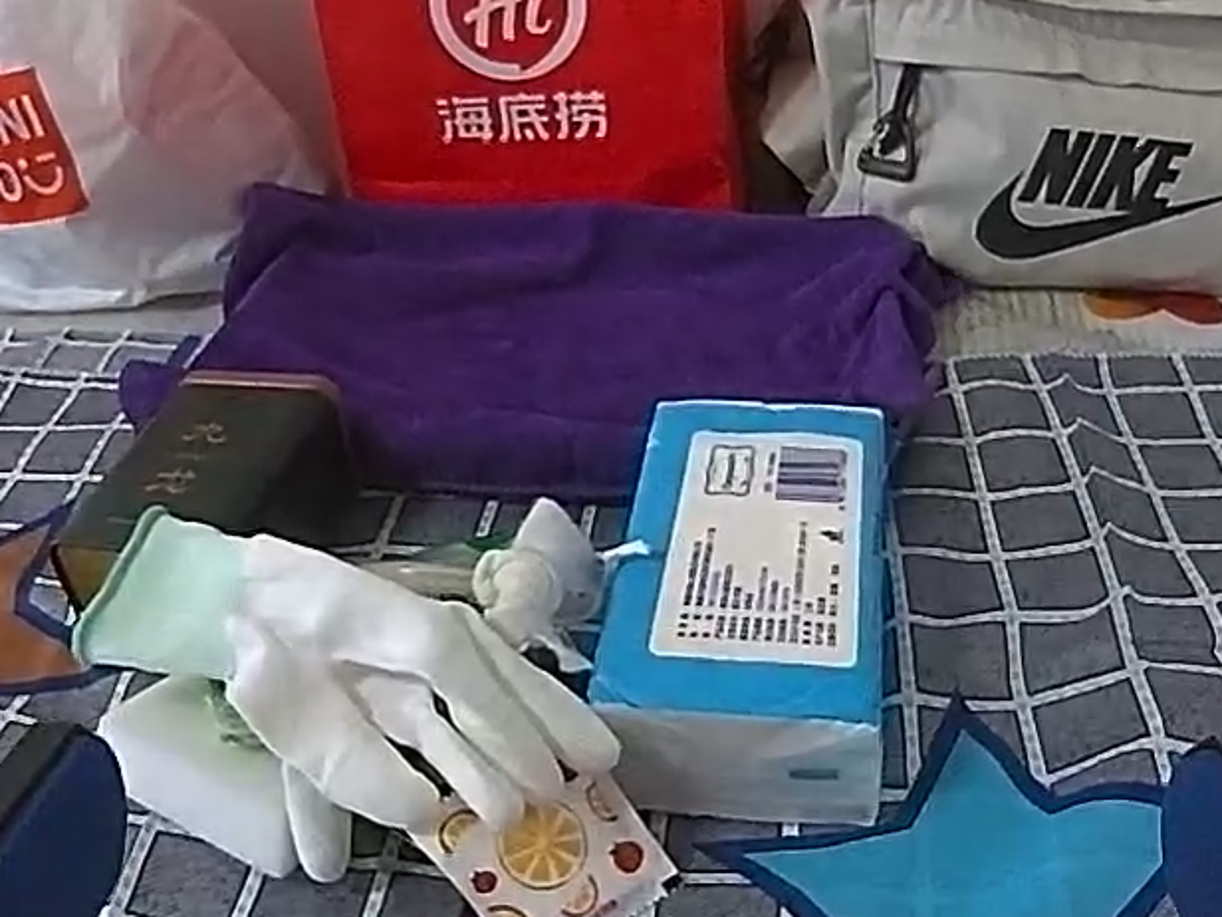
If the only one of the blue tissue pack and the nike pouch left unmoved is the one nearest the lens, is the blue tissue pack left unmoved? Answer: Yes
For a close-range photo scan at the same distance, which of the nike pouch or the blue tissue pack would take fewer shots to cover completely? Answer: The blue tissue pack
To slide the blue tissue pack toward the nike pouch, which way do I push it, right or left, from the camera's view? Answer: Right
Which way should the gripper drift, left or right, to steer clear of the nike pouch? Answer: Left
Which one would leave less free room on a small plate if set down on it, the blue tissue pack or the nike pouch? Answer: The nike pouch
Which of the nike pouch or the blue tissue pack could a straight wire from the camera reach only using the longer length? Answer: The nike pouch
